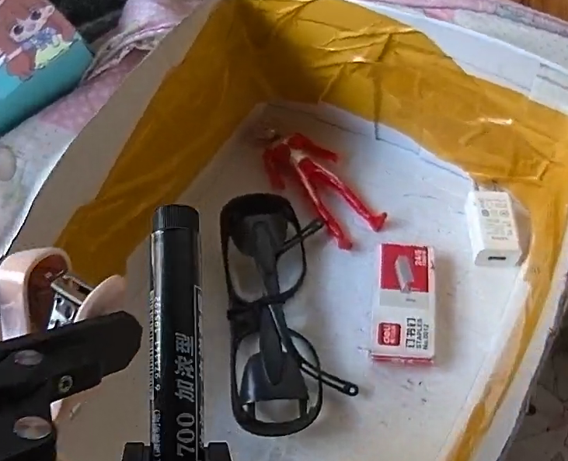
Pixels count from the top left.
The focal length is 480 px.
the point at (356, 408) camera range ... 10 inches
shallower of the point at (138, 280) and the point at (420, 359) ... the point at (420, 359)
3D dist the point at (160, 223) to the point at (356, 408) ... 7 inches
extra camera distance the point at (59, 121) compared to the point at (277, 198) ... 3 inches
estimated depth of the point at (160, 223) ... 5 inches
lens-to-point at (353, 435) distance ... 10 inches
